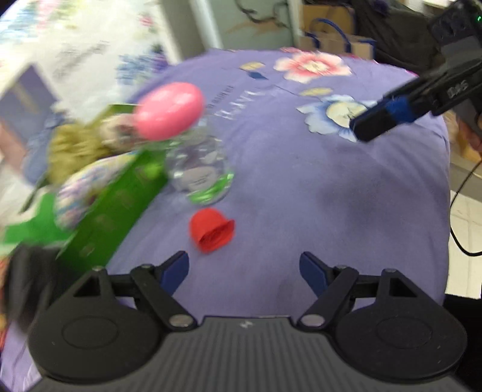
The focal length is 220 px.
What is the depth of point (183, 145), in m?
0.19
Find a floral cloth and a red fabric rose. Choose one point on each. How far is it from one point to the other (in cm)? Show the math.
Floral cloth: at (87, 187), depth ~ 17.9 cm
Red fabric rose: at (211, 230), depth ~ 20.4 cm
Gap across the image ~ 13.1 cm
Depth gap = 20.4 - 17.9 = 2.5 cm
Straight-line distance = sqrt(gap across the image**2 + depth gap**2) = sqrt(13.1**2 + 2.5**2) = 13.3 cm
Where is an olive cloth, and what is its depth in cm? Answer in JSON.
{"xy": [75, 148], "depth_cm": 22.4}
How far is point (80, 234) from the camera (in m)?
0.19
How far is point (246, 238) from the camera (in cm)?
22.0
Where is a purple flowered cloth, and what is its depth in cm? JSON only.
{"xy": [331, 196], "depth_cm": 22.3}
